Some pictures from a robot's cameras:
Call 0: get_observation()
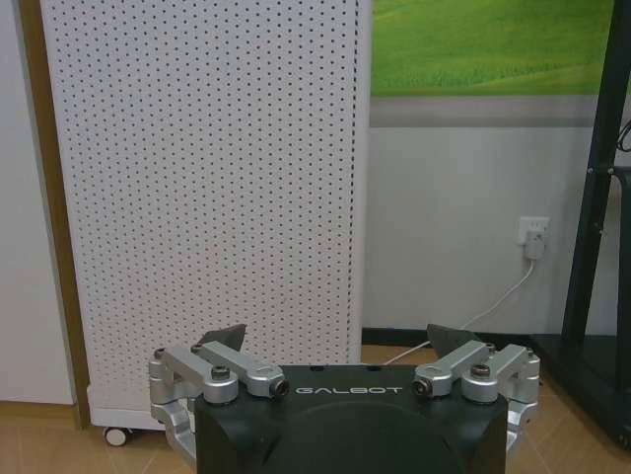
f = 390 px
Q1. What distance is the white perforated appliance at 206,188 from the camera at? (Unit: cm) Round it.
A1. around 68 cm

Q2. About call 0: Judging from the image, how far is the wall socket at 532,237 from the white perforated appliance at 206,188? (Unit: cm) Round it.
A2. around 94 cm

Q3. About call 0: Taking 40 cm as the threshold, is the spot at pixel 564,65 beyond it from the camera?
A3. yes

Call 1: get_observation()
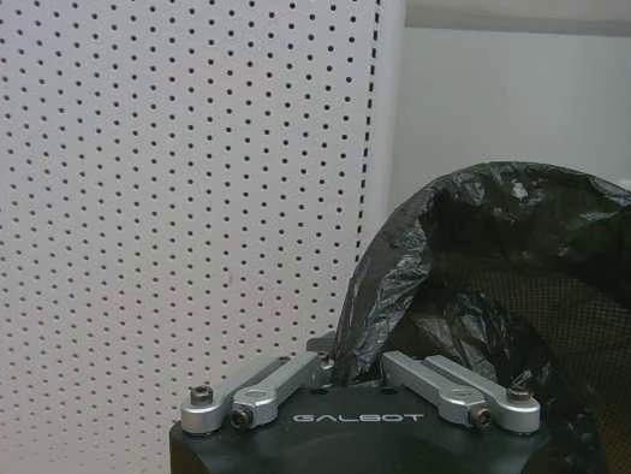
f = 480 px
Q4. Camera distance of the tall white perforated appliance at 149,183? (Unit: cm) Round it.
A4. around 44 cm

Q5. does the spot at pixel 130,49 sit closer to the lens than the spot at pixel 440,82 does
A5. yes

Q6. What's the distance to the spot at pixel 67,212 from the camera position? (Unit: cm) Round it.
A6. around 45 cm

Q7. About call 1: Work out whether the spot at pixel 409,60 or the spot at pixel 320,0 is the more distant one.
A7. the spot at pixel 409,60

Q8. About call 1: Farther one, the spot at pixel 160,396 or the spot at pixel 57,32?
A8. the spot at pixel 160,396

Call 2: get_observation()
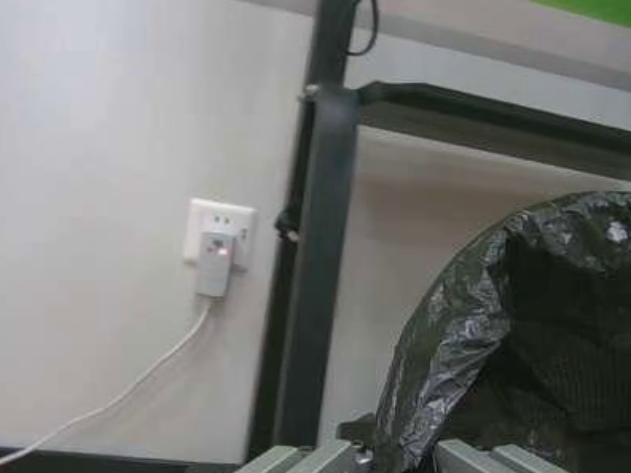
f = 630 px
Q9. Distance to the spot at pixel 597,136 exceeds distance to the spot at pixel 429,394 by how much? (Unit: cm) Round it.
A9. around 40 cm

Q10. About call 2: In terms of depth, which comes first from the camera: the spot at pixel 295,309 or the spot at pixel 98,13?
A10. the spot at pixel 295,309

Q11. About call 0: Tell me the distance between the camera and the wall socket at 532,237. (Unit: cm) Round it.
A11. around 112 cm

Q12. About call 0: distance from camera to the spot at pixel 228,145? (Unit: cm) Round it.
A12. around 66 cm

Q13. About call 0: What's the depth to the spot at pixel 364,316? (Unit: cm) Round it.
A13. around 126 cm

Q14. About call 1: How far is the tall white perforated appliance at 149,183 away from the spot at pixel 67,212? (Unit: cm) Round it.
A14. around 9 cm

